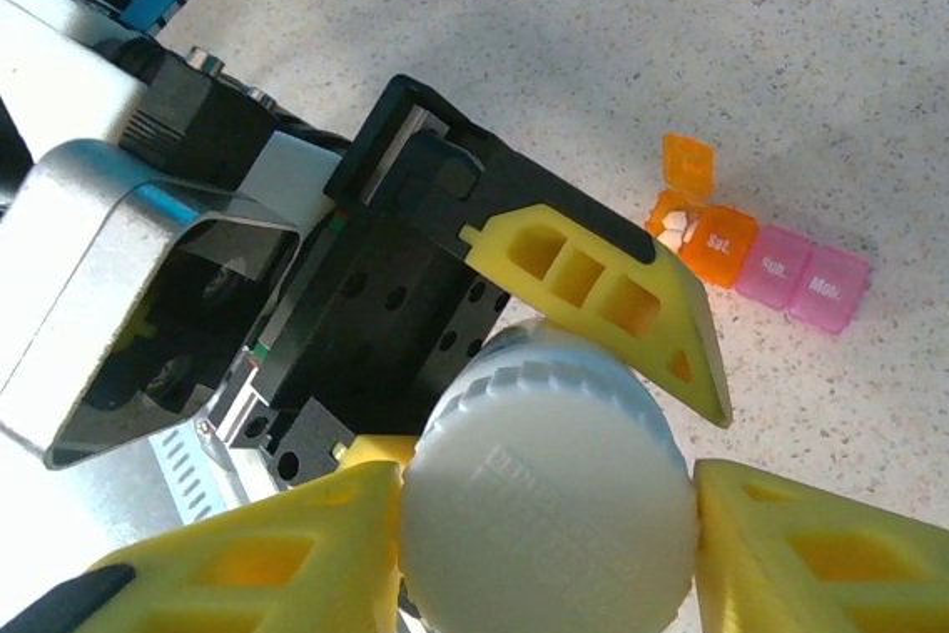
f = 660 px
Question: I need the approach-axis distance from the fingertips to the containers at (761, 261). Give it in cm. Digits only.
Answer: 23.0

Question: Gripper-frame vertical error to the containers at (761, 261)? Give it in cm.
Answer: 8.1 down

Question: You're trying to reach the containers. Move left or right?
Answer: right

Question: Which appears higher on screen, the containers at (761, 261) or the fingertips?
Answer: the containers at (761, 261)

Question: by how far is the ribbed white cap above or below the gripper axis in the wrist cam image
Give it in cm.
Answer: 0.8 up

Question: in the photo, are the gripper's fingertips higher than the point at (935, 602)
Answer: yes

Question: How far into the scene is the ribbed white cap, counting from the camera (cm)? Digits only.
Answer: 8.4

